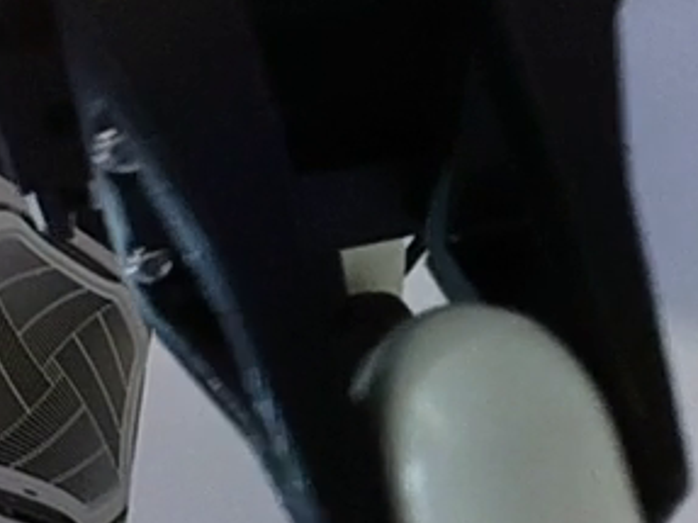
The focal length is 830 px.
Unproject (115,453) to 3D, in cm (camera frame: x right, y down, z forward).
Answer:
(-70.8, 56.4, 237.9)

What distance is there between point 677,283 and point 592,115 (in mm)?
619

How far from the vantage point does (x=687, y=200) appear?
683 mm

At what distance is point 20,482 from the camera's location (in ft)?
7.654

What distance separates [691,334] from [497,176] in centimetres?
57.0

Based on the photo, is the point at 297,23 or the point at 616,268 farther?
the point at 297,23

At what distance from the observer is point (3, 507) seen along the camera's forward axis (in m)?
2.325

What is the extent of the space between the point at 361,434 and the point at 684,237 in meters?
0.663

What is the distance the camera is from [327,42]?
0.367 feet

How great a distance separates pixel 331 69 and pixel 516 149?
1.35 inches

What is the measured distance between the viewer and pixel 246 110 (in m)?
0.081

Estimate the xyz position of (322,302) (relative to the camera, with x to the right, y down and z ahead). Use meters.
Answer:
(-0.002, 0.004, 0.075)

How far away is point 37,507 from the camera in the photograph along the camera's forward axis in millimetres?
2345

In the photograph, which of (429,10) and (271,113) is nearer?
(271,113)

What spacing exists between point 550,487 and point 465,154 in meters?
0.067

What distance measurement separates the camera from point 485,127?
0.384 feet

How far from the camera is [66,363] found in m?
2.350

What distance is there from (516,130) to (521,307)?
2.9 cm

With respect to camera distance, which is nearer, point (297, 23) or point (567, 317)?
point (567, 317)

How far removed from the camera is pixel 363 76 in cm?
11.8

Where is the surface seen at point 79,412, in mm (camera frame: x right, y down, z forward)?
(-809, 438, 2358)
